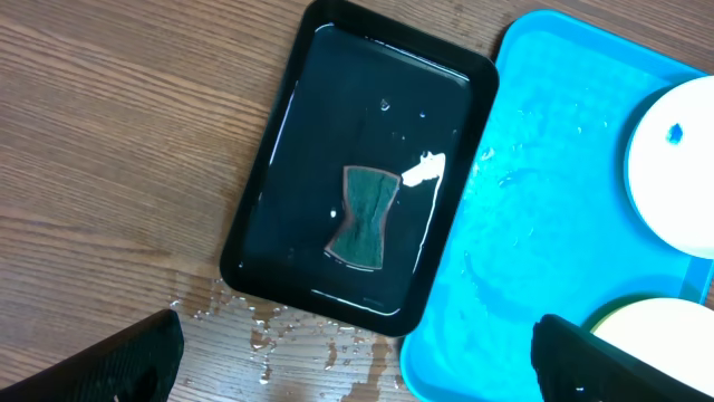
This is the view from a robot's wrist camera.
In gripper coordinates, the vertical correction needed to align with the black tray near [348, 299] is 17 centimetres down.
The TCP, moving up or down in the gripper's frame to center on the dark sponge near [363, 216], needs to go 9 centimetres down.
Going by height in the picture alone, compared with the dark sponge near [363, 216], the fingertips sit lower.
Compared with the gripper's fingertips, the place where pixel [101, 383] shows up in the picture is lower.
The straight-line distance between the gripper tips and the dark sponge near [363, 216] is 24 centimetres.
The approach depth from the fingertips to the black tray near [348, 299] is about 21 centimetres.
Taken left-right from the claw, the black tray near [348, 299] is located 1 centimetre left.
